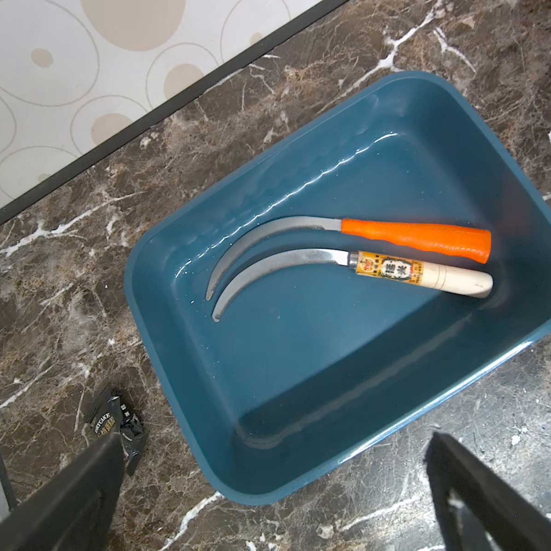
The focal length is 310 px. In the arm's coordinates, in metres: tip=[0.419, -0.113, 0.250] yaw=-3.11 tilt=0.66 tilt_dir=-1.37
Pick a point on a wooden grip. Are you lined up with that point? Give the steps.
Wooden grip: pixel (446, 278)
Where the gripper would land, going straight down: (305, 368)
Error right in the image ≈ 0.139 m
Error up in the image ≈ 0.082 m
Image right, in the arm's axes = (cos(yaw), sin(yaw)) = (cos(-3.11), sin(-3.11)) = (-1.000, -0.032)
Image up, in the arm's axes = (-sin(yaw), cos(yaw)) = (0.032, -1.000)
Move = error right × image right + error up × image up = 0.139 × (-1.000, -0.032) + 0.082 × (0.032, -1.000) = (-0.136, -0.086) m
Goal = tip + move = (0.419, -0.113) + (-0.136, -0.086) = (0.283, -0.199) m
Distance to move = √((-0.136)² + (-0.086)²) = 0.161 m
Lined up (within 0.02 m)? 0.161 ≥ 0.02, so no
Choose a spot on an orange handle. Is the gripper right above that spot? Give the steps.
Orange handle: pixel (434, 238)
Where the gripper would land, going straight down: (305, 368)
Error right in the image ≈ 0.132 m
Error up in the image ≈ 0.121 m
Image right, in the arm's axes = (cos(yaw), sin(yaw)) = (cos(-3.11), sin(-3.11)) = (-1.000, -0.032)
Image up, in the arm's axes = (-sin(yaw), cos(yaw)) = (0.032, -1.000)
Move = error right × image right + error up × image up = 0.132 × (-1.000, -0.032) + 0.121 × (0.032, -1.000) = (-0.128, -0.125) m
Goal = tip + move = (0.419, -0.113) + (-0.128, -0.125) = (0.291, -0.238) m
Distance to move = √((-0.128)² + (-0.125)²) = 0.179 m
Lined up (within 0.02 m)? 0.179 ≥ 0.02, so no
